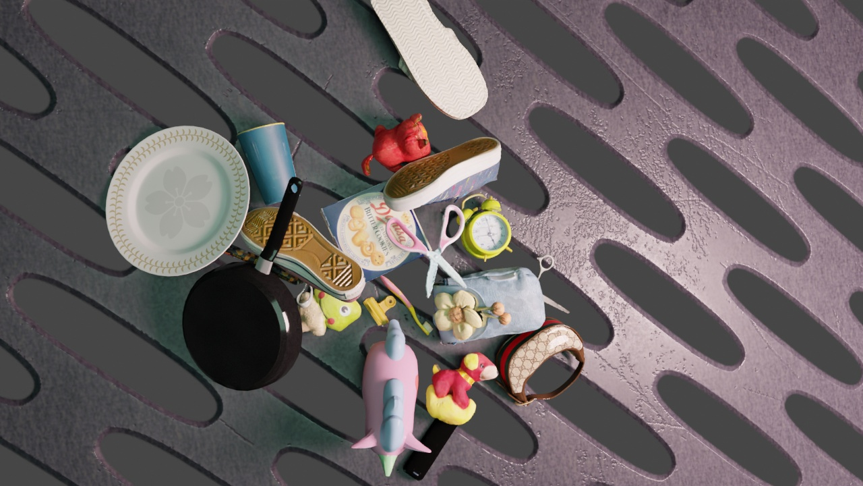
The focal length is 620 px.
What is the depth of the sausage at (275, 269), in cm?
102.8
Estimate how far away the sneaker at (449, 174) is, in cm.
104.7
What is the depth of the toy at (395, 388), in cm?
99.0
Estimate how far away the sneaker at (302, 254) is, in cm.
100.5
